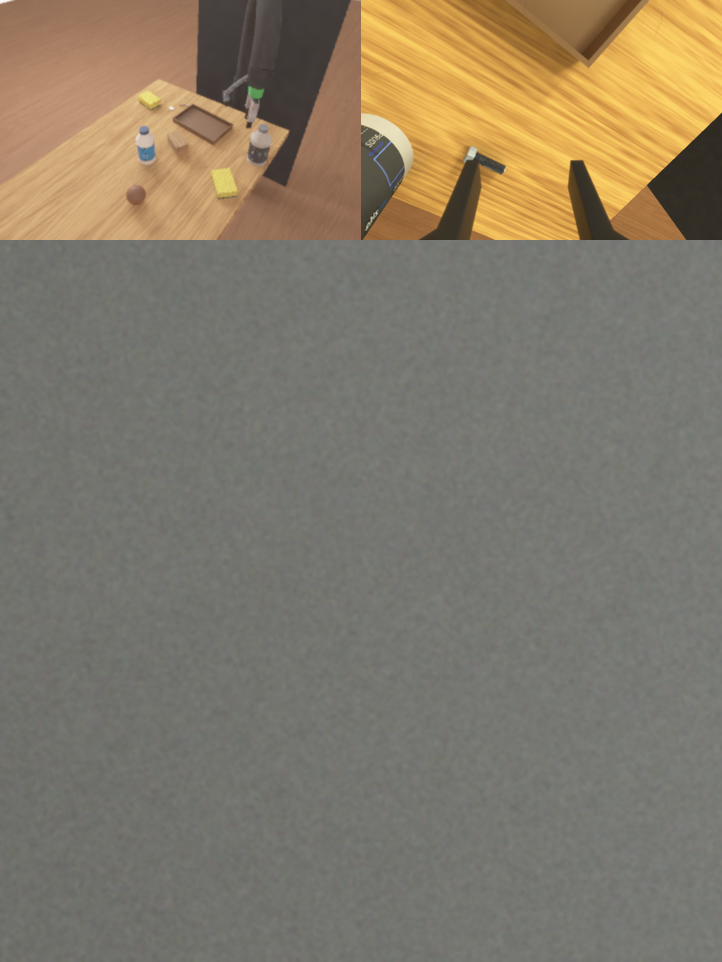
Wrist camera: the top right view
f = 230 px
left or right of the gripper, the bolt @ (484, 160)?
For the bolt @ (484, 160), it's left.

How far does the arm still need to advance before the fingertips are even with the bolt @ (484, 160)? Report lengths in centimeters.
4.8 cm.

